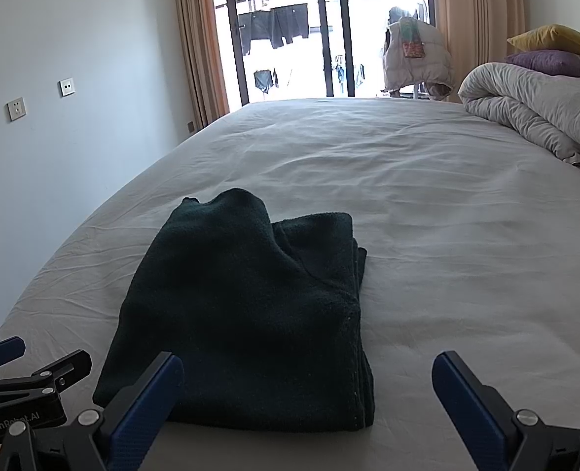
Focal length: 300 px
How far away does the spot at pixel <67, 230> sit from the point where this was shot (centimeters)?
The spot at pixel <67, 230> appears at a camera distance of 114 centimeters.
Find the depth of the spot at pixel <190, 195>. [centimeters]
The spot at pixel <190, 195> has a depth from the camera of 56 centimeters.
The spot at pixel <145, 27> nearer to the lens than the spot at pixel <73, 300>?
No
Compute the norm of the vector from the spot at pixel <266, 129> to the wide bed at <479, 230>. [centimeters]
The vector from the spot at pixel <266, 129> to the wide bed at <479, 230> has a length of 74 centimeters.
Tell me which of the spot at pixel <266, 129> and the wide bed at <479, 230> sits nearer to the lens.
In the comparison between the spot at pixel <266, 129> and the wide bed at <479, 230>, the closer to the camera is the wide bed at <479, 230>.
Now find how far the spot at pixel <190, 195> is from the spot at pixel <73, 300>. [centimeters]
The real-world distance between the spot at pixel <73, 300> and the spot at pixel <190, 195> is approximately 30 centimeters.
